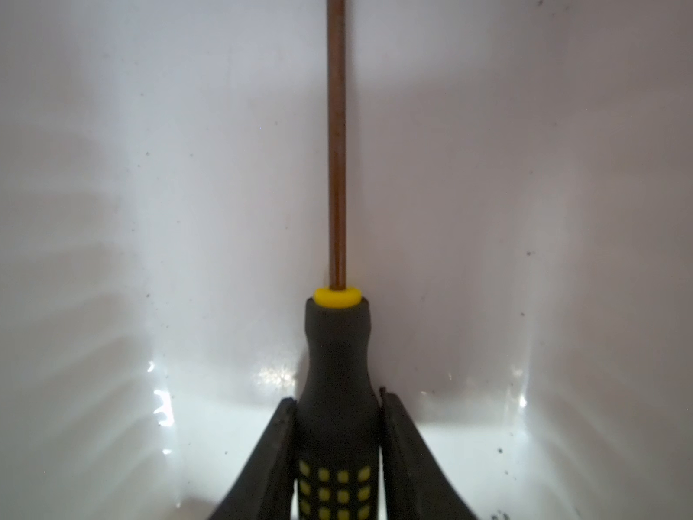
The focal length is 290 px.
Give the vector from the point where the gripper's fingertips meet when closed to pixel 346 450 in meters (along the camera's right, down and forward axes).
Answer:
(0.004, -0.001, -0.015)

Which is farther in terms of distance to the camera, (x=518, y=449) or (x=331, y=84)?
(x=518, y=449)

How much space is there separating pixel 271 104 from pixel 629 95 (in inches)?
3.51

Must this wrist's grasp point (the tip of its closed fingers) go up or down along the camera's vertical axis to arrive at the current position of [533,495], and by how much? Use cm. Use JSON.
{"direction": "down", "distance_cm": 2.4}

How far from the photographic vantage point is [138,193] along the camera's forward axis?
8.5 centimetres

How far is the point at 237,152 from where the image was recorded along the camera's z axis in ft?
0.27

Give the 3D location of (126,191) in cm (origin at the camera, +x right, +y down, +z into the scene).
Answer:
(-6.7, -1.9, 8.5)

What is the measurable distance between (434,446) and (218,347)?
81mm

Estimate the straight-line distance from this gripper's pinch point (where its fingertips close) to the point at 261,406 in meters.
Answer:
0.03

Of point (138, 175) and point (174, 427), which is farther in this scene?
point (174, 427)

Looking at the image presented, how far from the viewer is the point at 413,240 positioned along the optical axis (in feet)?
0.29

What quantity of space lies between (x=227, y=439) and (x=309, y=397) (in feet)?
0.16

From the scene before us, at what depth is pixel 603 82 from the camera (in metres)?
0.07

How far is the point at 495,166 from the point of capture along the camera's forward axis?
0.08 m

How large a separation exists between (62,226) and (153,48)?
5.2 cm

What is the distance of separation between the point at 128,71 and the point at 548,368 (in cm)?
14.7

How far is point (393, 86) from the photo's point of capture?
0.08m

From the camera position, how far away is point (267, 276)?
9.2 cm

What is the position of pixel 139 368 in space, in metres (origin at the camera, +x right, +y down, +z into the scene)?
(-0.072, 0.035, 0.098)

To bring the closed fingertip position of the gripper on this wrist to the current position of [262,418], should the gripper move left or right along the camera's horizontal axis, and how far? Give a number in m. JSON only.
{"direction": "left", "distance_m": 0.026}

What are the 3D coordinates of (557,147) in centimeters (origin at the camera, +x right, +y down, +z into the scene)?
(5.4, -2.7, 7.8)

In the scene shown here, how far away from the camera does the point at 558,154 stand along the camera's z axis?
78 millimetres

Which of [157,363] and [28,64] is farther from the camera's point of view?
[157,363]

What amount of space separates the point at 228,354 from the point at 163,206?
0.05m

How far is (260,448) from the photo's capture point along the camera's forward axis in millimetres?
71
